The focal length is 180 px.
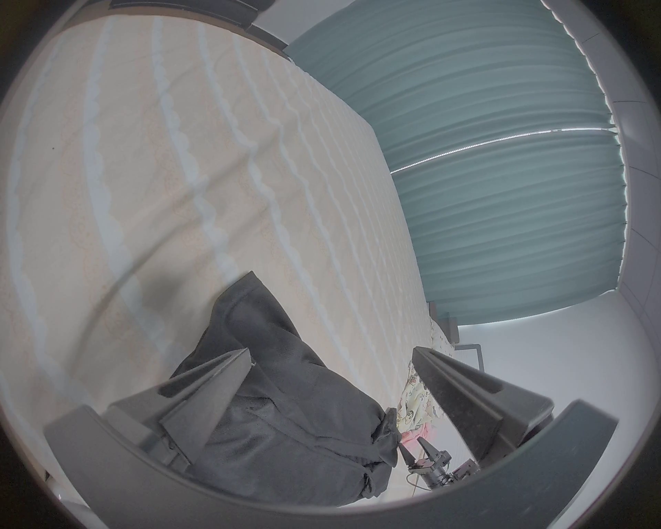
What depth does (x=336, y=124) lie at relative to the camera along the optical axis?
0.437 m

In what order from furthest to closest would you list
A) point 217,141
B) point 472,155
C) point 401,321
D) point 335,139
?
point 472,155 > point 401,321 > point 335,139 > point 217,141

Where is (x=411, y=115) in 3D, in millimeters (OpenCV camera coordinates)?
(650, -1190, 1088)

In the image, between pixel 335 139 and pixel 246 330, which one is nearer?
pixel 246 330

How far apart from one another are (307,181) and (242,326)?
230 millimetres

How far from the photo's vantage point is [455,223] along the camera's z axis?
4.307 feet

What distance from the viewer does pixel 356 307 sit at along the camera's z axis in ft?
1.091

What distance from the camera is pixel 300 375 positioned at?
175 millimetres

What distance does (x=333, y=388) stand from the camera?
216mm

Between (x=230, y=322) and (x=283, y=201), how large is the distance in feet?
0.512

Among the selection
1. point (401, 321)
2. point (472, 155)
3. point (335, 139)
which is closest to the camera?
point (335, 139)

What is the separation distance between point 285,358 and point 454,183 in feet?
5.345

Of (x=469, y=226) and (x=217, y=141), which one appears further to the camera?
(x=469, y=226)

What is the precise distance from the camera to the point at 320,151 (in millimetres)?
328

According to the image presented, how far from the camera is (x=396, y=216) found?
85.0 cm

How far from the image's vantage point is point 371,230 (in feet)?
1.555

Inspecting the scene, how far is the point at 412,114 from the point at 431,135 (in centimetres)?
22.6

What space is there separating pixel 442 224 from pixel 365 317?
143.2 centimetres

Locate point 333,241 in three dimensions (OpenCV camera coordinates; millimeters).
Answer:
(5, -38, 300)

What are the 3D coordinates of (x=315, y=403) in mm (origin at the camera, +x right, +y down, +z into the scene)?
(-18, 171, 186)

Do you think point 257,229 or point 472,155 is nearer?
point 257,229

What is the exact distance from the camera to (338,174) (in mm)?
370

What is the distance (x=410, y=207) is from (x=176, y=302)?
1648 millimetres
